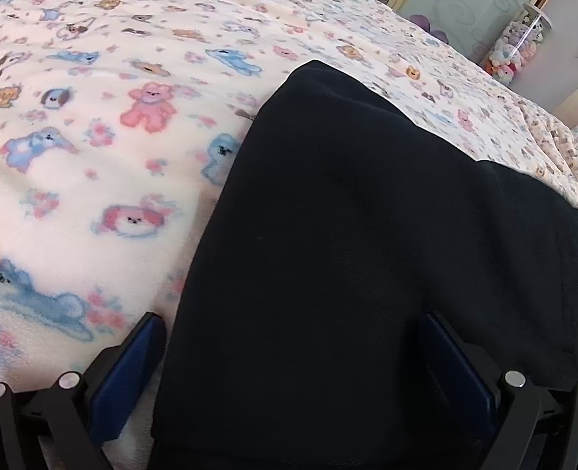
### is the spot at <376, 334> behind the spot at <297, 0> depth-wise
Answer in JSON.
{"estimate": false}

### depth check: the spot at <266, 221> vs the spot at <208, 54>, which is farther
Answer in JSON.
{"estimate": "spot at <208, 54>"}

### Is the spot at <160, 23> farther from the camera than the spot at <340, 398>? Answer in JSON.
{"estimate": true}

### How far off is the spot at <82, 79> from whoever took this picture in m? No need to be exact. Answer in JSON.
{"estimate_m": 0.14}

